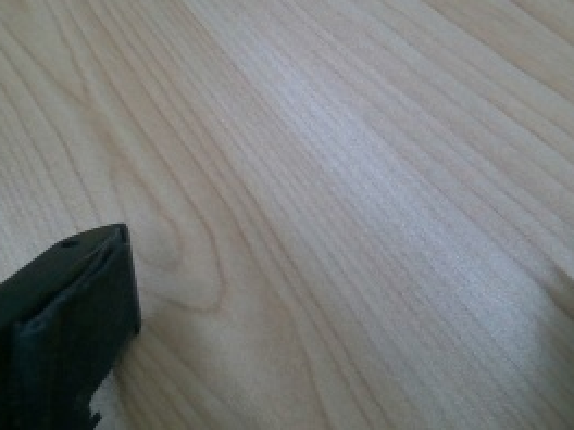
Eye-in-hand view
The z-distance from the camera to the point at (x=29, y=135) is 0.121 m.
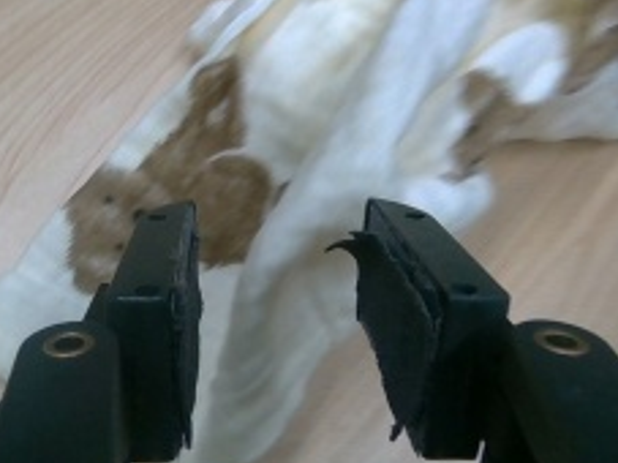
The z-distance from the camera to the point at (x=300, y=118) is 0.155 m.
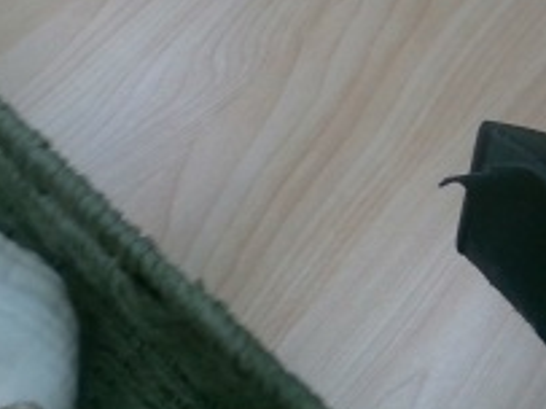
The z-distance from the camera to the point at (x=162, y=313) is 0.140 m.
